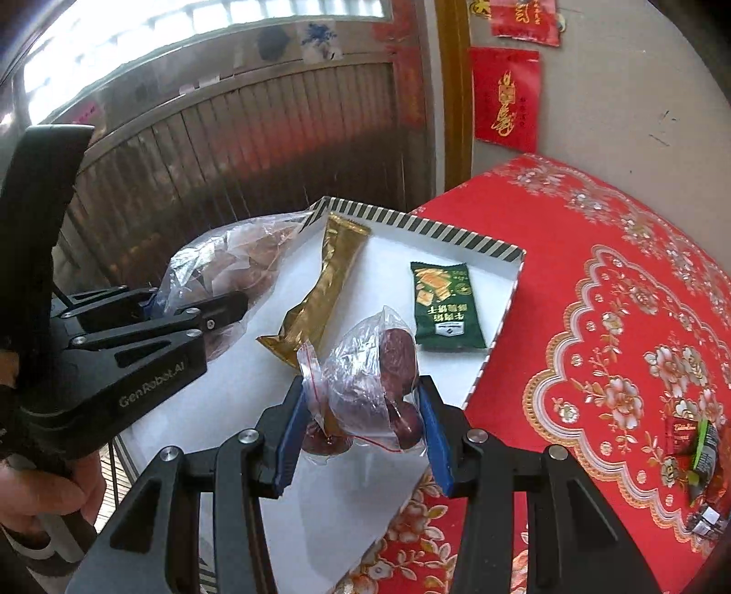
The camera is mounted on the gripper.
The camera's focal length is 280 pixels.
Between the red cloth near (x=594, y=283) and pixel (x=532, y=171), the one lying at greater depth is pixel (x=532, y=171).
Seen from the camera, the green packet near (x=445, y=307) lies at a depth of 0.207 m.
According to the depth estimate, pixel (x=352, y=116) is 0.419 m from the camera.
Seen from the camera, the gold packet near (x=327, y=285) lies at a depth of 0.210 m.
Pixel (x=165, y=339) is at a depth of 0.092 m.
